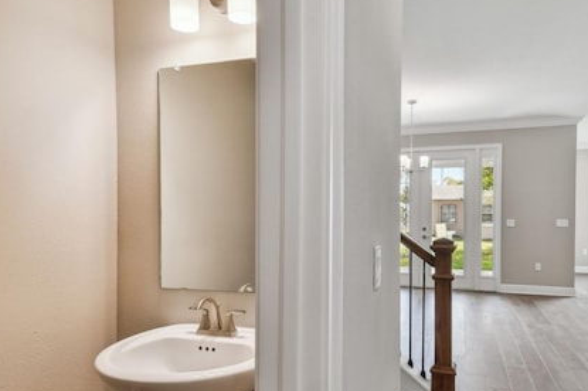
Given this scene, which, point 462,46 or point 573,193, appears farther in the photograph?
point 573,193

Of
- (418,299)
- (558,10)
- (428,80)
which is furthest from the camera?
(418,299)

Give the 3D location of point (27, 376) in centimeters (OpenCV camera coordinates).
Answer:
(-92, 63, 150)

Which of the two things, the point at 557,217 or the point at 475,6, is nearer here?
the point at 475,6

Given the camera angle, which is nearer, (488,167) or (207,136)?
(207,136)

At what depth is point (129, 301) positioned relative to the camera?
71.5 inches

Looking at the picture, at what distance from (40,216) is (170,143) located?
1.74 feet

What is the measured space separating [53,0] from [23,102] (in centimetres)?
42

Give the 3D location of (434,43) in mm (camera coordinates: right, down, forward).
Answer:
(1128, -1213, 3192)

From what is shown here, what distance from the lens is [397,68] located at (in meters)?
1.32

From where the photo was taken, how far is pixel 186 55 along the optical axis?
173 cm

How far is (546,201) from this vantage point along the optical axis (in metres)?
5.74

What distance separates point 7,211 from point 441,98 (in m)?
4.46

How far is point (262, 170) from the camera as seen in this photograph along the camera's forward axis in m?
0.65

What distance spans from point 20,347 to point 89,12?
1.30m

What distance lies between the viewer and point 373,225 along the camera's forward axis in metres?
0.95

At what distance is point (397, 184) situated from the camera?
1337 mm

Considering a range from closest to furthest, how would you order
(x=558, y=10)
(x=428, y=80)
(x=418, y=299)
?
1. (x=558, y=10)
2. (x=428, y=80)
3. (x=418, y=299)

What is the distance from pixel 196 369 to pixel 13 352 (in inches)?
23.9

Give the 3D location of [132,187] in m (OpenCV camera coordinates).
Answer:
(-0.68, -0.03, 1.82)

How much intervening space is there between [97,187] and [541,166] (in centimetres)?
605

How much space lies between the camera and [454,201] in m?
6.24

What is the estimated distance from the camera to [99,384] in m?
1.75
